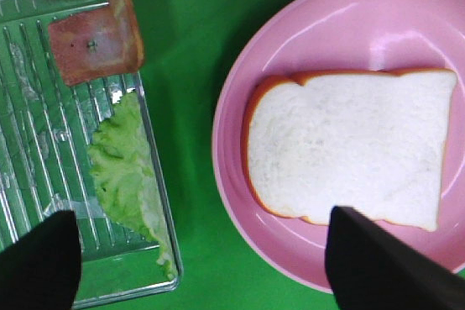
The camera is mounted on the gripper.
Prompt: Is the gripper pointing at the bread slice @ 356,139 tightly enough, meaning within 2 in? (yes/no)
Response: no

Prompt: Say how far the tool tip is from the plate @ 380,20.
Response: 21.1 cm in a straight line.

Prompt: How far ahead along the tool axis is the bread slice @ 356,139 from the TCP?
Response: 14.1 cm from the fingertips.

